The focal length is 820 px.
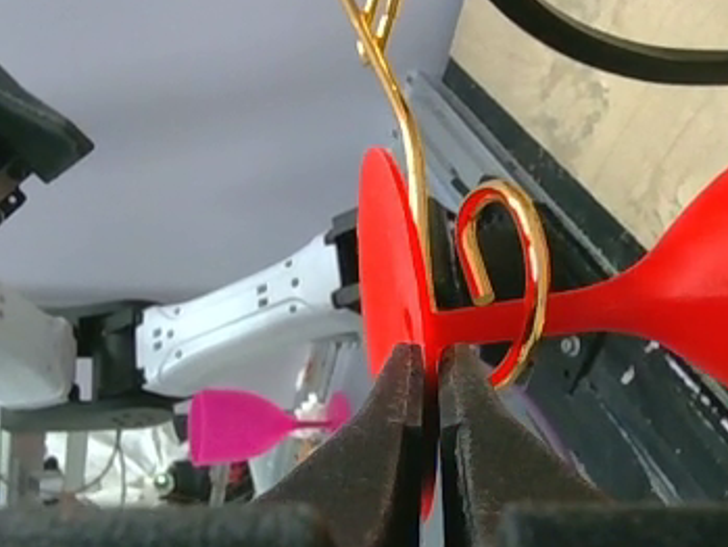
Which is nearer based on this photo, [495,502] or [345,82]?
[495,502]

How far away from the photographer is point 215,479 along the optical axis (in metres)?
1.774

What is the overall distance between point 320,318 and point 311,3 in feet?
1.075

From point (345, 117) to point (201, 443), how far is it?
372mm

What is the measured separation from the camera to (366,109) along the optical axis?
2.711 feet

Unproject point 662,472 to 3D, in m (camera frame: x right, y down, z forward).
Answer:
(0.176, 0.118, 0.469)

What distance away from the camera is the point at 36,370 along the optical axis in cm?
59.4

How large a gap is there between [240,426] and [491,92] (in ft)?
1.506

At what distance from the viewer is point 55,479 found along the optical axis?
4.517ft

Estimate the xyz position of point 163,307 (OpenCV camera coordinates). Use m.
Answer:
(-0.151, 0.026, 0.638)

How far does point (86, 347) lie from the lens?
65.2cm

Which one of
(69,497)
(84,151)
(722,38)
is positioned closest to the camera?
(84,151)

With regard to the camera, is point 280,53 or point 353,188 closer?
point 280,53

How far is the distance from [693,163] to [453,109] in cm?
33.0

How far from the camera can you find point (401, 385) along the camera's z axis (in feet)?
0.386

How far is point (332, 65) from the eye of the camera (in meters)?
0.788

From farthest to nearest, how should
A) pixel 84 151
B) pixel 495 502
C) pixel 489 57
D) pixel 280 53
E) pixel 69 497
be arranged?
pixel 69 497 → pixel 280 53 → pixel 489 57 → pixel 84 151 → pixel 495 502

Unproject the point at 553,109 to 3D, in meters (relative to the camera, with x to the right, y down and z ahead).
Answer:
(0.141, -0.122, 0.599)

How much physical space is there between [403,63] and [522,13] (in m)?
0.559

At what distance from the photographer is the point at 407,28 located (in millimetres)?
779

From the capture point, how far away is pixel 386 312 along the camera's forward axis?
0.171 m

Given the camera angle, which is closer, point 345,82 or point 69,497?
point 345,82

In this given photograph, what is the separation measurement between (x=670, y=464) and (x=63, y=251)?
628 mm
